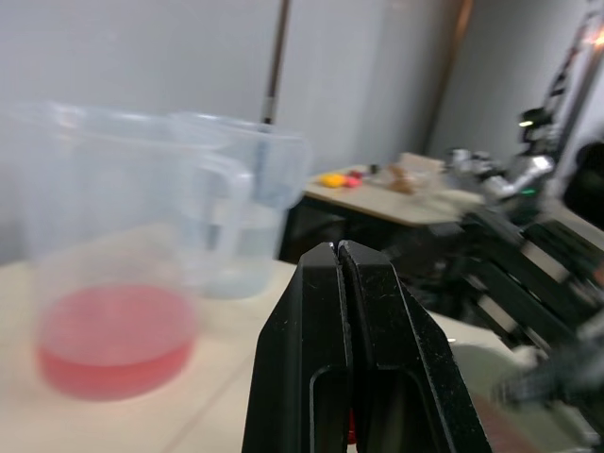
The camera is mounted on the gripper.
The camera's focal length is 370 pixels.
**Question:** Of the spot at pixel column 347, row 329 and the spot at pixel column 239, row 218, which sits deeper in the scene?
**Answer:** spot at pixel column 239, row 218

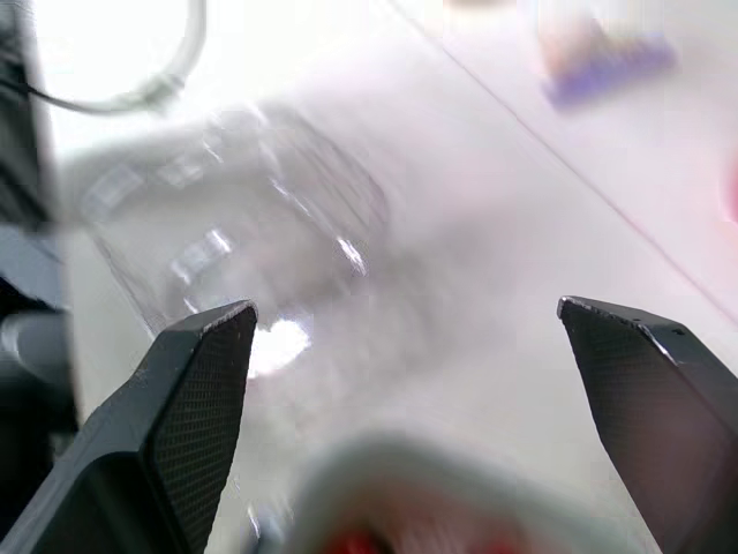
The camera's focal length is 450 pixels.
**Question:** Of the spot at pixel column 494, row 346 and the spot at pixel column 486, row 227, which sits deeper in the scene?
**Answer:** spot at pixel column 486, row 227

